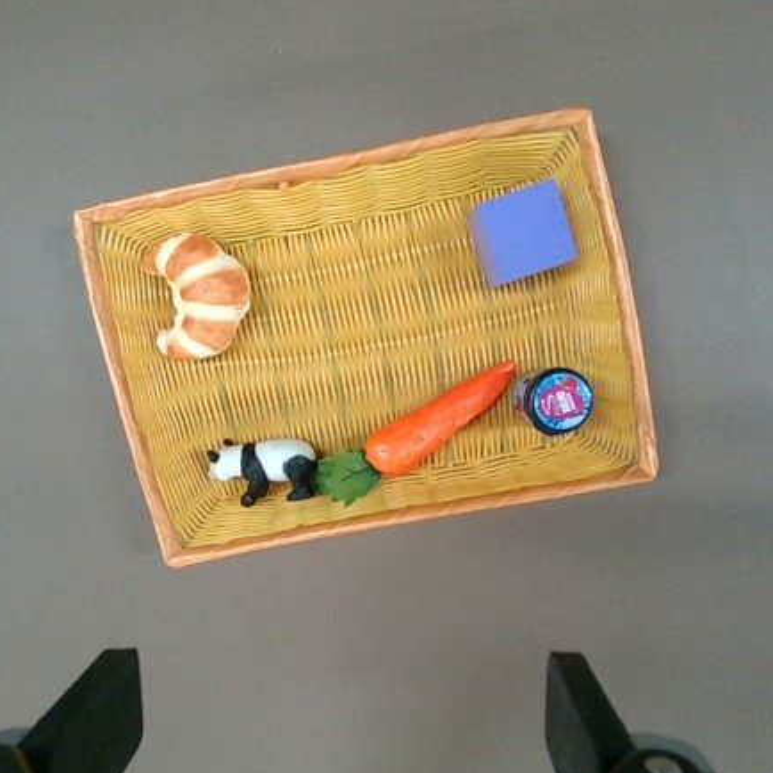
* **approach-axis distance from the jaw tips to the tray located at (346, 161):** 36.8 cm
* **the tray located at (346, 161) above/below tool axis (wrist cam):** 23.1 cm up
